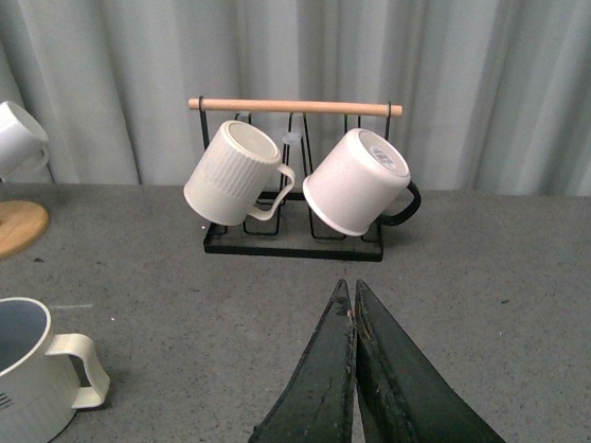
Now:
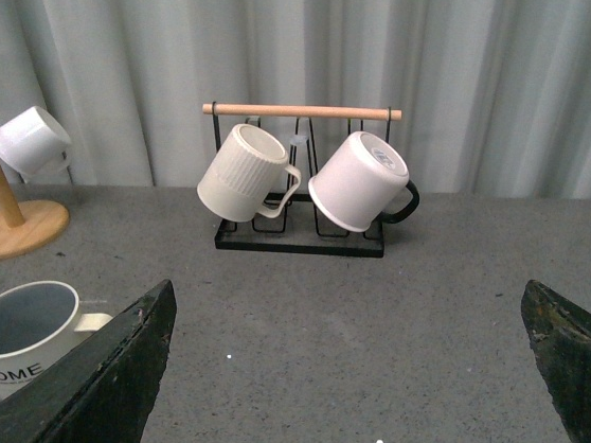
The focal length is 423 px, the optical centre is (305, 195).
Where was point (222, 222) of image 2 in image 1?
[211, 224]
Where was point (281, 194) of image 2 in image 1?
[274, 193]
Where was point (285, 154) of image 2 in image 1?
[277, 153]
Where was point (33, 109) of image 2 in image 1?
[4, 105]
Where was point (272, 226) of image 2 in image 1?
[265, 228]
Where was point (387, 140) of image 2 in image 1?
[386, 136]
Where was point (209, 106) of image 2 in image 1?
[195, 101]
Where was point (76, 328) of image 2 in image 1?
[48, 351]
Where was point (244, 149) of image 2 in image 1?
[233, 149]
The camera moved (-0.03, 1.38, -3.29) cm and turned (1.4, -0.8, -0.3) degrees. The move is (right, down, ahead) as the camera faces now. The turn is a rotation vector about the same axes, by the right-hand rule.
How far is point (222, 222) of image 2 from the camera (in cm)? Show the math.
Match in image 1: (211, 224)
Lens distortion: small
Without the rotation = (211, 224) rotated by (-1.4, 0.8, 0.3) degrees = (217, 234)
Shift in y = 234 - 222 = 12 px
Pixels from centre = 234 - 195 = 39 px
Depth = (focal length * move down - pixels from centre * move ahead) / shift = (423 * 1.38 - 39 * (-3.29)) / 12 = (583.74 - (-128.31)) / 12 = 712.05 / 12 = 59.3 cm
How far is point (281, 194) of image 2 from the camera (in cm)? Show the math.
Match in image 1: (274, 193)
Lens distortion: small
Without the rotation = (274, 193) rotated by (-1.4, 0.8, 0.3) degrees = (280, 203)
Shift in y = 203 - 194 = 9 px, too small to triangulate
Estimated depth ≈ 59.3 cm
